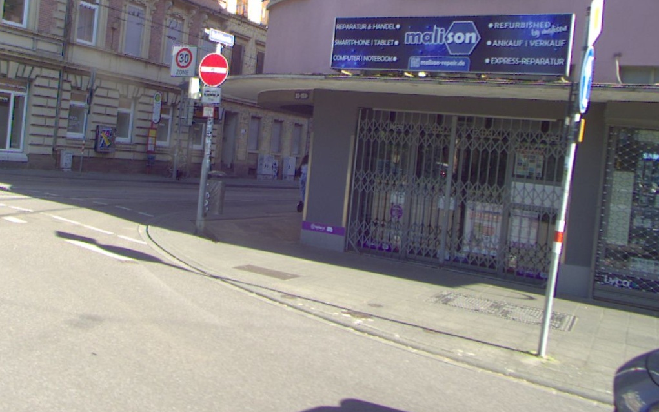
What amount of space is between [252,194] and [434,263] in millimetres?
14534

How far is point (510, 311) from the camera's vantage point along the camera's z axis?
8.43 m

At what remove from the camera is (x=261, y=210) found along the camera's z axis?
18.0m

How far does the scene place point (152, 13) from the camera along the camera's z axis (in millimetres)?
26913

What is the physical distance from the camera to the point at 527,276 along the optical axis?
420 inches

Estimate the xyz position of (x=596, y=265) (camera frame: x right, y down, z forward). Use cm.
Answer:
(385, 80, 987)

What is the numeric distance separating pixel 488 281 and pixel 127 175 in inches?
758

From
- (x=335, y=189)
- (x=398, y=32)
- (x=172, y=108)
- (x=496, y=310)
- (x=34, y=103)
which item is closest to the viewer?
(x=496, y=310)

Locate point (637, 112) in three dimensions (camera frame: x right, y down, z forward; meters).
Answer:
(4.25, -1.27, 9.37)

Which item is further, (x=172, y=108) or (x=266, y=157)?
(x=266, y=157)

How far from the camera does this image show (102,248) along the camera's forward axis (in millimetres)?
8786

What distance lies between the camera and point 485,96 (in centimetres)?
1032

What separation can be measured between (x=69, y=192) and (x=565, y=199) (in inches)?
463

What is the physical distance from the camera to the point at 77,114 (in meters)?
25.0

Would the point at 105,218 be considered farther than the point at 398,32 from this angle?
Yes

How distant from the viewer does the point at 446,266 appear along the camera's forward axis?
11399 mm

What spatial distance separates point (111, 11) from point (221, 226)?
1564 centimetres

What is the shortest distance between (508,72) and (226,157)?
2642 centimetres

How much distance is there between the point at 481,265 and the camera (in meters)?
10.8

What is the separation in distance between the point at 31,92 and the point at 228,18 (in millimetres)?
12059

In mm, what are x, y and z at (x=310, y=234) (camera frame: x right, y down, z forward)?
(-379, 494, 11938)

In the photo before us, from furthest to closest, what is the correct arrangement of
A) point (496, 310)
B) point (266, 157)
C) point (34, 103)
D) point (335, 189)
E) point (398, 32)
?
point (266, 157), point (34, 103), point (335, 189), point (398, 32), point (496, 310)

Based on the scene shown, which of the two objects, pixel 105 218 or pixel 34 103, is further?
pixel 34 103
